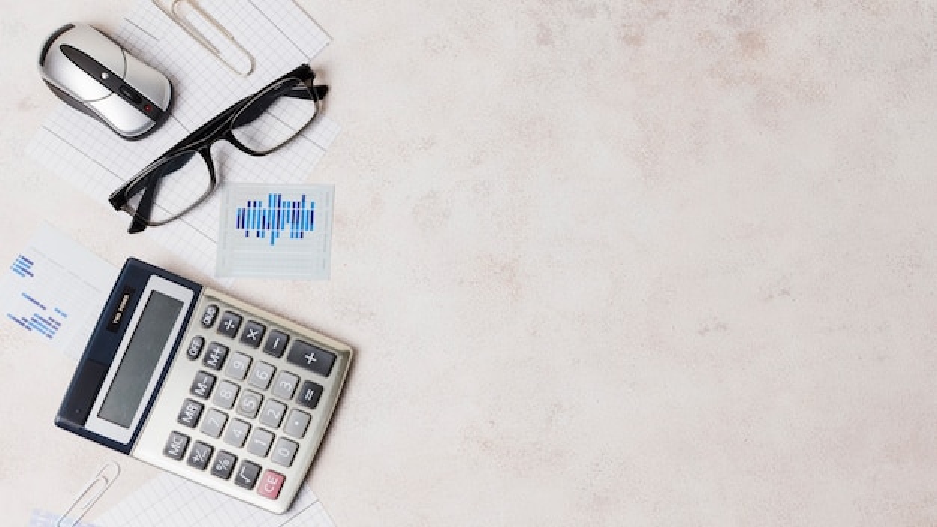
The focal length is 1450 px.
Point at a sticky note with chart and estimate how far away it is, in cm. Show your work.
Position in the image: (276, 231)
Edges: (219, 238), (331, 225)
Size in the image = sqrt((331 - 219)**2 + (238 - 225)**2) = 113 px
Real size ~ 6.8 cm
Distance from the camera = focal length * real size / size in the image = 1450 * 6.8 / 113 = 87.3 cm
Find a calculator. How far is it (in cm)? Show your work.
Position in the image: (205, 387)
Edges: (89, 342), (325, 428)
Size in the image = sqrt((325 - 89)**2 + (428 - 342)**2) = 251 px
Real size ~ 14.7 cm
Distance from the camera = focal length * real size / size in the image = 1450 * 14.7 / 251 = 84.9 cm
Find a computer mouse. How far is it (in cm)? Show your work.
Position in the image: (105, 81)
Edges: (47, 42), (163, 119)
Size in the image = sqrt((163 - 47)**2 + (119 - 42)**2) = 139 px
Real size ~ 8.2 cm
Distance from the camera = focal length * real size / size in the image = 1450 * 8.2 / 139 = 85.5 cm
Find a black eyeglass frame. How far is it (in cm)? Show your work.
Position in the image: (205, 142)
Edges: (117, 210), (315, 72)
Size in the image = sqrt((315 - 117)**2 + (210 - 72)**2) = 241 px
Real size ~ 14.3 cm
Distance from the camera = focal length * real size / size in the image = 1450 * 14.3 / 241 = 86.0 cm
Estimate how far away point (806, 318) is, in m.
0.87
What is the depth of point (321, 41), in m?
0.88
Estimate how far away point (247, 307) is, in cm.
85.2
